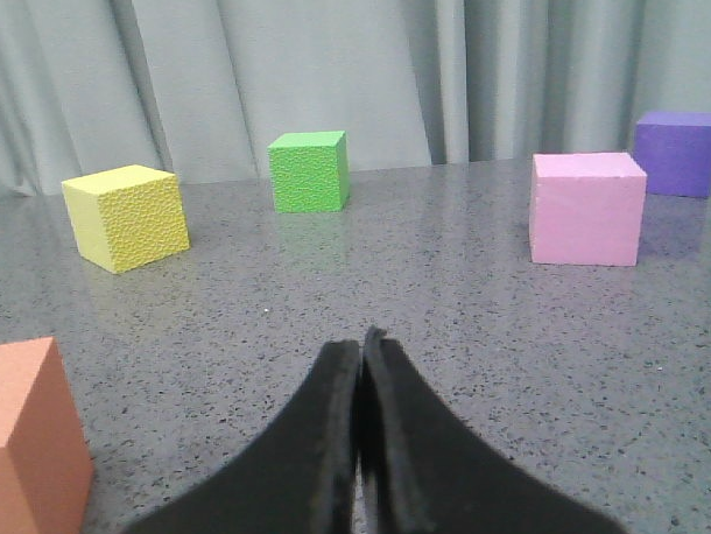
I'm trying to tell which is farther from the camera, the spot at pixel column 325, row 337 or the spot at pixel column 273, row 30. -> the spot at pixel column 273, row 30
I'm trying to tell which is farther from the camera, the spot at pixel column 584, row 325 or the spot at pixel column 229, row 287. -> the spot at pixel column 229, row 287
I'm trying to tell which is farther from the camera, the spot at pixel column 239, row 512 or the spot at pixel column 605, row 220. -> the spot at pixel column 605, row 220
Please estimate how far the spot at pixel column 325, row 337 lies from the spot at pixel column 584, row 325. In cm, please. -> 13.6 centimetres
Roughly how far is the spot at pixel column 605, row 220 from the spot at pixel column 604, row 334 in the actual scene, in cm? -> 9.2 centimetres
